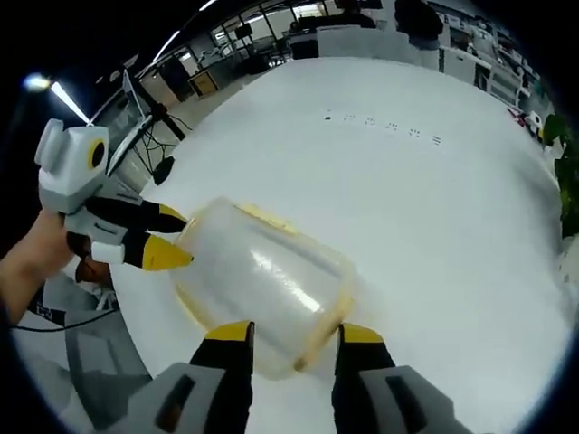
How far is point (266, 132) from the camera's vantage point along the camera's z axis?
365mm

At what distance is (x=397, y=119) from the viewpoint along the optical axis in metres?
0.275

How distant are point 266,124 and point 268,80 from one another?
40.9 cm

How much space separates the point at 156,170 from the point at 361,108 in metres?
0.553

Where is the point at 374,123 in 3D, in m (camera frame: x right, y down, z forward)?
(0.156, -0.197, 0.286)

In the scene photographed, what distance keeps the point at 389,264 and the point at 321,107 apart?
359 millimetres

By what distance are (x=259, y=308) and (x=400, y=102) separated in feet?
1.563

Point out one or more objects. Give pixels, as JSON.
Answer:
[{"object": "container", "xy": [263, 271]}]

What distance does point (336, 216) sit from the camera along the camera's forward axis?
227 mm

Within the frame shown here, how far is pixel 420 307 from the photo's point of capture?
150 millimetres

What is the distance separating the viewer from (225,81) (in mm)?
3356

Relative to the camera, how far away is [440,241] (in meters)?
0.170

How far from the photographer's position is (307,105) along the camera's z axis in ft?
1.239

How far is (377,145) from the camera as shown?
0.260 metres

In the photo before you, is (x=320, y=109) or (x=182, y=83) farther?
(x=182, y=83)

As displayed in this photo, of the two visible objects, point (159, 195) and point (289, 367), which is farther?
point (159, 195)

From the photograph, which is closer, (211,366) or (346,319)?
(211,366)

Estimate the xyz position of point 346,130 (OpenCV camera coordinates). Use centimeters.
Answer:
(10.1, -17.7, 29.5)
